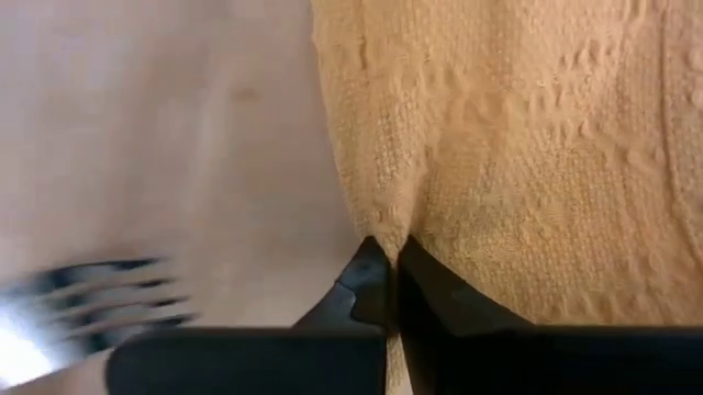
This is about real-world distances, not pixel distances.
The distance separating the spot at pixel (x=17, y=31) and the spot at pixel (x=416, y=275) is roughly 10 cm.
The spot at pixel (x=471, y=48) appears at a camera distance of 10 cm.
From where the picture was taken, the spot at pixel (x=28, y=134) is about 8 cm away.
